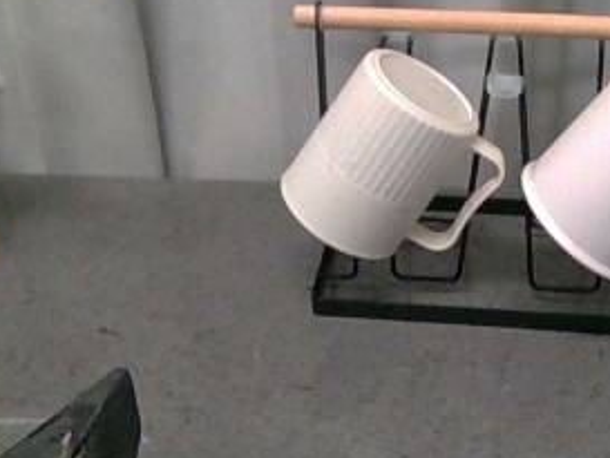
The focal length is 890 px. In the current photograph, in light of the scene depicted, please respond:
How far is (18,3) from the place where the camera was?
0.639 metres

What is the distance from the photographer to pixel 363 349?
52.8cm

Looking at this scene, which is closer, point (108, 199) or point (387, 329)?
point (387, 329)

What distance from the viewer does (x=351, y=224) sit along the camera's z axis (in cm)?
49.7

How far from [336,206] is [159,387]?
14.2 centimetres

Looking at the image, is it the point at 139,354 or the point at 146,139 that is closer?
the point at 139,354

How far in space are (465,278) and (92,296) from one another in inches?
9.48

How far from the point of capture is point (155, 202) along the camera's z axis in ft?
2.257

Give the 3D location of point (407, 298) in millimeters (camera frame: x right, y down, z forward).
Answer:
(66, 43, 561)

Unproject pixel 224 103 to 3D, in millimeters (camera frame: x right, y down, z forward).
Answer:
(-59, -95, 684)

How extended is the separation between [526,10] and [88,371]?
1.238 ft

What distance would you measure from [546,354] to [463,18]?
0.663ft

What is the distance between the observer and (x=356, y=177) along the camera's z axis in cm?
48.3

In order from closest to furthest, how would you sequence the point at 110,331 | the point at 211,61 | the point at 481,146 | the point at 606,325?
the point at 481,146 → the point at 606,325 → the point at 110,331 → the point at 211,61

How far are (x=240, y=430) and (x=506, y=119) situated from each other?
23.1cm

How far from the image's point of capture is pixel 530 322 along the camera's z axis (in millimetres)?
530

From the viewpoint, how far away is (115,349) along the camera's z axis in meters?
0.547

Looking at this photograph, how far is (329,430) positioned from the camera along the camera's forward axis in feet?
1.564

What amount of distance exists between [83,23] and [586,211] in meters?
0.383

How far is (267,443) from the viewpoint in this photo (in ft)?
1.552

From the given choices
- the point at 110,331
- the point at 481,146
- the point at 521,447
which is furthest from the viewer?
the point at 110,331

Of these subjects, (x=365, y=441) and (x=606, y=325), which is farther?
(x=606, y=325)

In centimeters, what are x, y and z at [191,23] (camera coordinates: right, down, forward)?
(-8.1, -15.0, 65.5)
